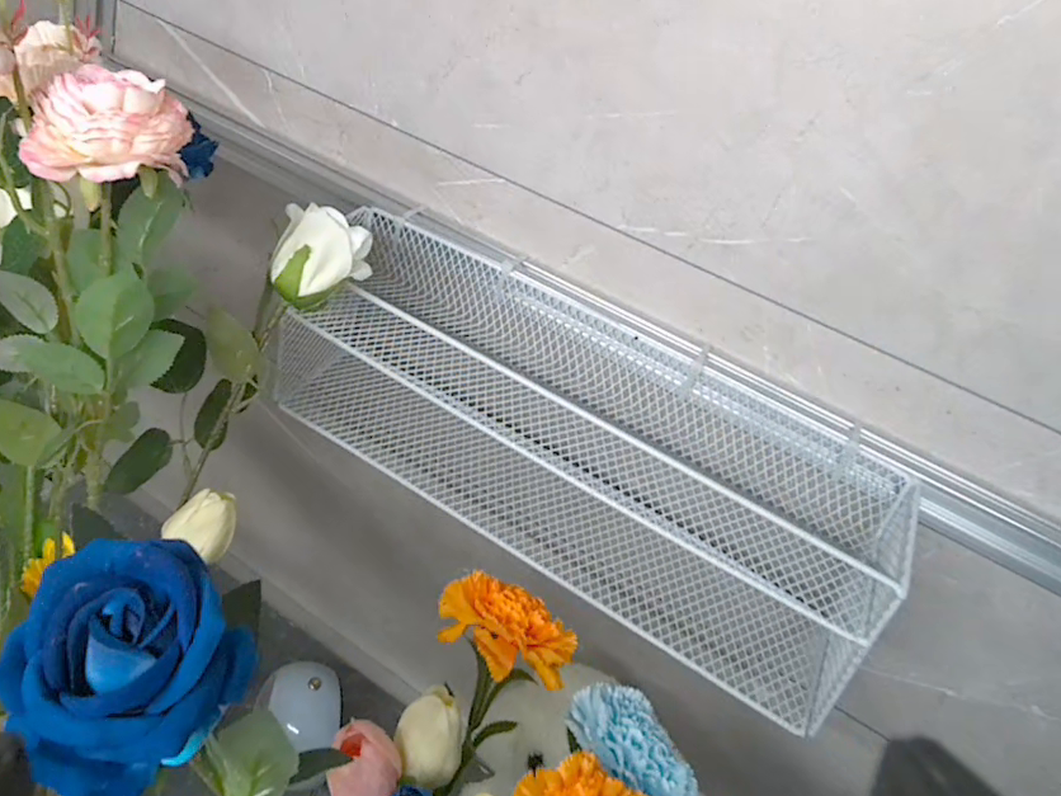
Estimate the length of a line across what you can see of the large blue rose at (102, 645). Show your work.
Real size ≈ 6.9 cm
Edge pixels: (50, 565), (180, 763)
Size in pixels = √((180 - 50)² + (763 - 565)²) = 237 px
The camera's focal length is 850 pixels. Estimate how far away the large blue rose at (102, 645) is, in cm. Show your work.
Depth = focal length × real size / size in pixels = 850 × 6.9 / 237 = 24.7 cm
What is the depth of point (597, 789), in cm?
35.3
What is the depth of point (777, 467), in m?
0.564
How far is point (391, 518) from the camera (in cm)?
79.5
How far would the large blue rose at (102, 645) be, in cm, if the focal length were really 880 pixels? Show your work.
Depth = focal length × real size / size in pixels = 880 × 6.9 / 237 = 25.6 cm
